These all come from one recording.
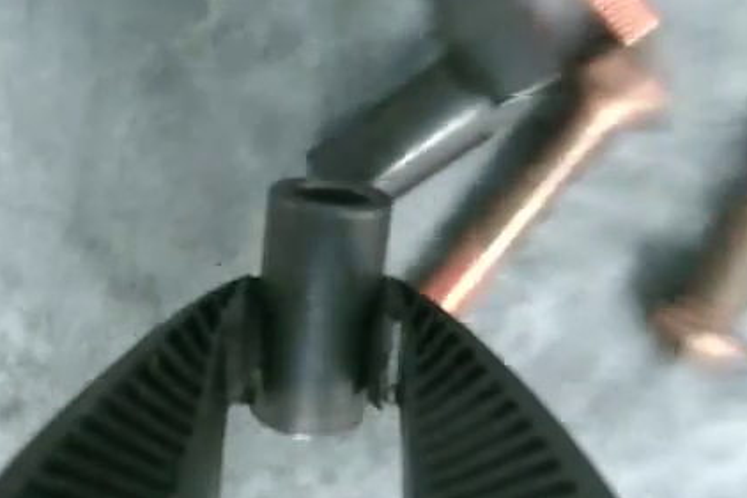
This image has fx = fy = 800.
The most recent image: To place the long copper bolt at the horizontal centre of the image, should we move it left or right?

left

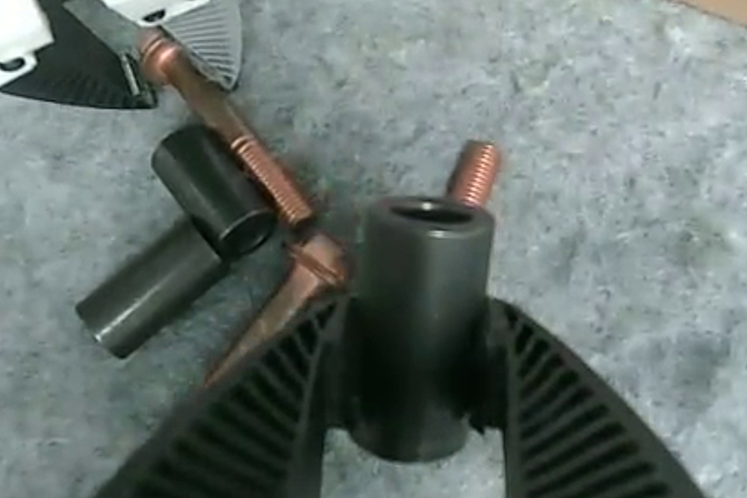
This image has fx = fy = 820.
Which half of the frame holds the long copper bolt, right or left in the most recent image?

left

